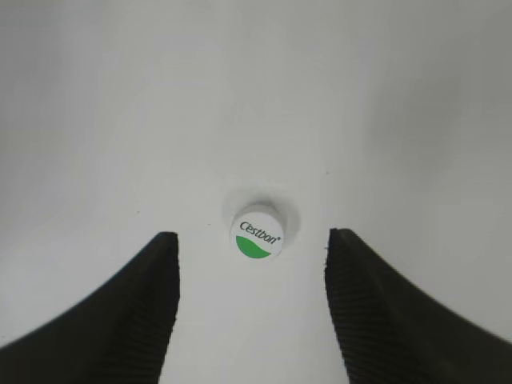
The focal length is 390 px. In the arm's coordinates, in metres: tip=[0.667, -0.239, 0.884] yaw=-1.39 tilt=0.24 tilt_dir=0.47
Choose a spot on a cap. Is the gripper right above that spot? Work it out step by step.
Cap: at (258, 234)
Spot straight below the gripper: (260, 211)
Offset right in the picture: about -0.001 m
Offset up in the picture: about -0.010 m
Picture right, in the arm's axes = (cos(yaw), sin(yaw)) = (cos(-1.39), sin(-1.39)) = (0.180, -0.984)
Picture up, in the arm's axes = (-sin(yaw), cos(yaw)) = (0.984, 0.180)
Move = offset right * picture right + offset up * picture up = -0.001 * (0.180, -0.984) + (-0.010) * (0.984, 0.180) = (-0.010, -0.001) m
Target = tip + move = (0.667, -0.239) + (-0.010, -0.001) = (0.657, -0.240) m
Distance to move = sqrt((-0.010)^2 + (-0.001)^2) = 0.010 m
Lined up (within 0.02 m)? 0.010 < 0.02, so yes
